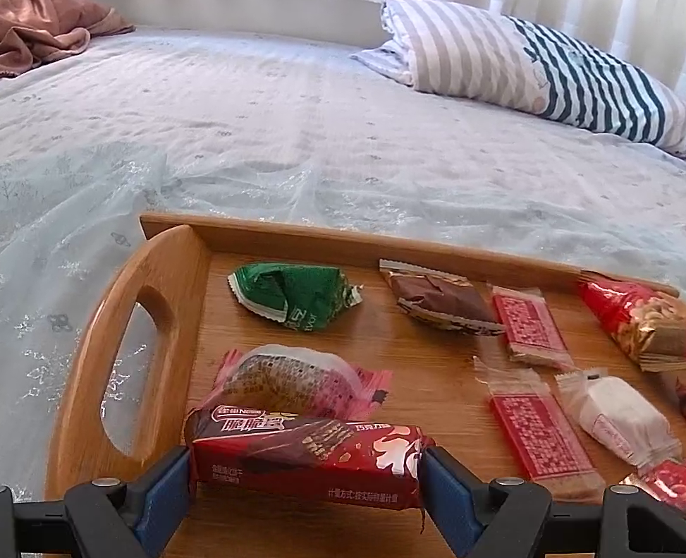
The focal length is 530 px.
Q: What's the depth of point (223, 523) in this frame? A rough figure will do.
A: 15 cm
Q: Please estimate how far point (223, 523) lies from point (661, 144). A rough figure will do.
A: 137 cm
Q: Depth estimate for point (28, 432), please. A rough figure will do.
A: 16 cm
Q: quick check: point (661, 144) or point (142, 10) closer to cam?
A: point (661, 144)
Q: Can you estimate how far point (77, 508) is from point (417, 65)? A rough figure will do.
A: 102 cm
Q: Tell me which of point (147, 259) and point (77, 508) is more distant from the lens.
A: point (147, 259)
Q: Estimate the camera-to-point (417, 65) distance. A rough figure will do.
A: 97 cm
